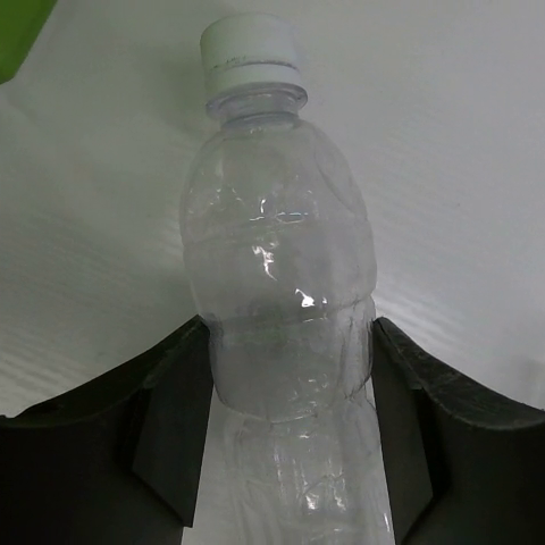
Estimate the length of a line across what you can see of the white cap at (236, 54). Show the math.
Real span ≈ 2.9 cm
Edges: (203, 59), (294, 46)
Span in the image = √((294 - 203)² + (59 - 46)²) = 92 px
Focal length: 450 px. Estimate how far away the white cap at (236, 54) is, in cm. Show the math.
Distance = focal length × real span / span in the image = 450 × 2.9 / 92 = 14.2 cm
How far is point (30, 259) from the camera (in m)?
0.158
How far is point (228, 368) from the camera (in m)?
0.139
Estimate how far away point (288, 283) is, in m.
0.137
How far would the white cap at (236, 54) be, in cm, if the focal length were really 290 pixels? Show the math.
Distance = focal length × real span / span in the image = 290 × 2.9 / 92 = 9.1 cm
